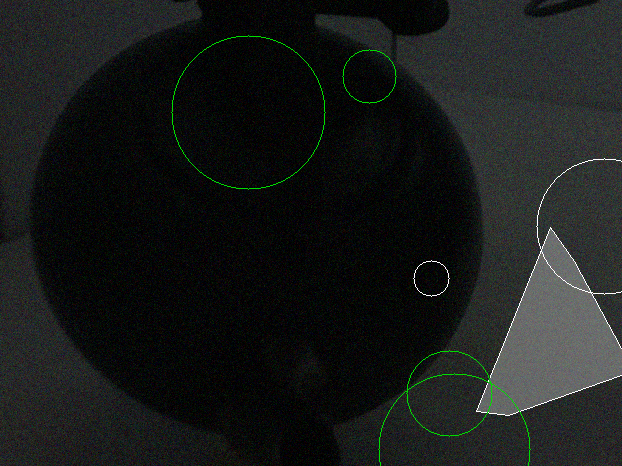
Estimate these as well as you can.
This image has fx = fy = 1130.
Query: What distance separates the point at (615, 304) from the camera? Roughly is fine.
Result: 48 cm.
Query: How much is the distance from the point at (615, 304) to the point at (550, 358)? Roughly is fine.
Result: 6 cm.
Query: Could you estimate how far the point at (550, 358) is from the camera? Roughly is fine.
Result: 43 cm.
